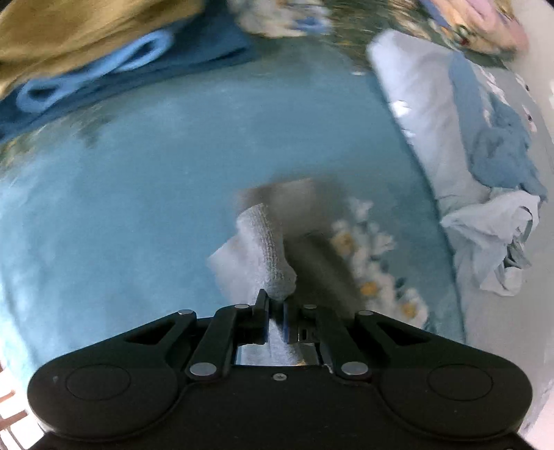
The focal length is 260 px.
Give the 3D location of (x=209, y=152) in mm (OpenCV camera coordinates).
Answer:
(-78, -85, 261)

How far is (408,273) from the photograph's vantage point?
1.052ft

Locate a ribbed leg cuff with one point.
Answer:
(266, 249)

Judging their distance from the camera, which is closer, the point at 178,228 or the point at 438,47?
the point at 178,228

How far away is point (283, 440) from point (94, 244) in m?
0.260

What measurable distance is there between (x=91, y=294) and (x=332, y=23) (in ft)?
1.763

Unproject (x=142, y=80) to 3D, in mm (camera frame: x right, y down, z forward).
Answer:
(-166, -181, 236)

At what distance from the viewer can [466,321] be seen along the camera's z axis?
332 millimetres

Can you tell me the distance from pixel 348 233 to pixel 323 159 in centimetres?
9.3

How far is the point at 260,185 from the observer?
275 mm

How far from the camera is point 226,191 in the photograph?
0.263 metres

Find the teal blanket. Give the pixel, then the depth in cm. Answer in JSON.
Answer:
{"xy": [139, 194], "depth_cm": 23.3}

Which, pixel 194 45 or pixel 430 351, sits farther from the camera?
pixel 194 45

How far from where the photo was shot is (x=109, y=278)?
21.5cm

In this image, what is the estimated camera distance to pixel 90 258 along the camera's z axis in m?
0.210

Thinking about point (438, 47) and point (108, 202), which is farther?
point (438, 47)

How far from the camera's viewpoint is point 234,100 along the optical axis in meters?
0.276

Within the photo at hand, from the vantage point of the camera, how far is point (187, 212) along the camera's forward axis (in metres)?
0.248

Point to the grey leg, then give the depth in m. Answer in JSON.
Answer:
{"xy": [319, 259], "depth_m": 0.280}

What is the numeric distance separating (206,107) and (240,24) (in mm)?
173
